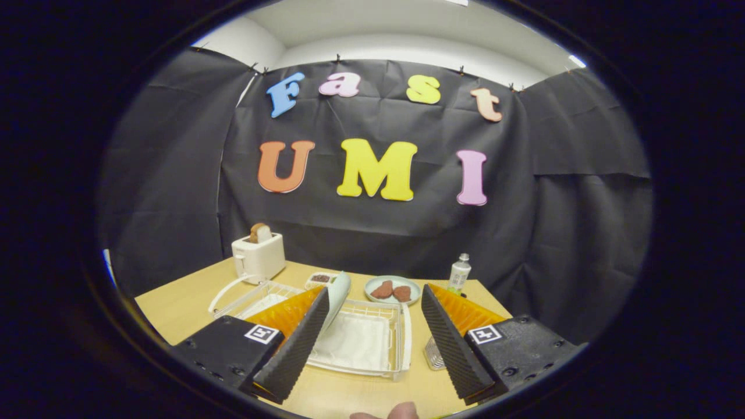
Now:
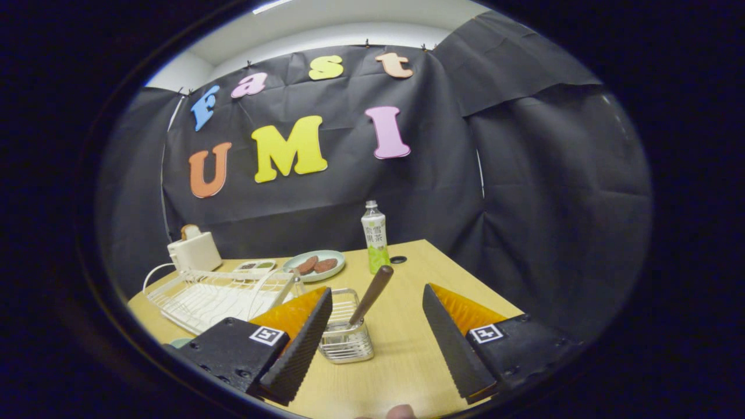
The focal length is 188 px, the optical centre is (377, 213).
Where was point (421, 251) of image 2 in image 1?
[475, 290]
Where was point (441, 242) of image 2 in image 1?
[486, 283]
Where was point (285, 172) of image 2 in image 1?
[371, 193]
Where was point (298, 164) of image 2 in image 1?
[386, 189]
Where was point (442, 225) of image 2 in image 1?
[489, 268]
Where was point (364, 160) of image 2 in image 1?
[445, 201]
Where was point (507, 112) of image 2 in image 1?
[572, 182]
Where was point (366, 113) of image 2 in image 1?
[458, 154]
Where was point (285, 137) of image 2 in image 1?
[377, 157]
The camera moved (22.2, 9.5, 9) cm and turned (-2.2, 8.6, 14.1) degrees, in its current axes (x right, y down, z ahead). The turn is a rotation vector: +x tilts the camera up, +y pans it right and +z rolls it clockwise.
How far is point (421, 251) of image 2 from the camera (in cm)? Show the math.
In image 1: (475, 290)
Lens distortion: too large to triangulate
Depth by eye ≈ 59.3 cm
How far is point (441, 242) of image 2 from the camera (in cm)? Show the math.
In image 1: (486, 283)
Lens distortion: too large to triangulate
Depth by eye ≈ 84.2 cm
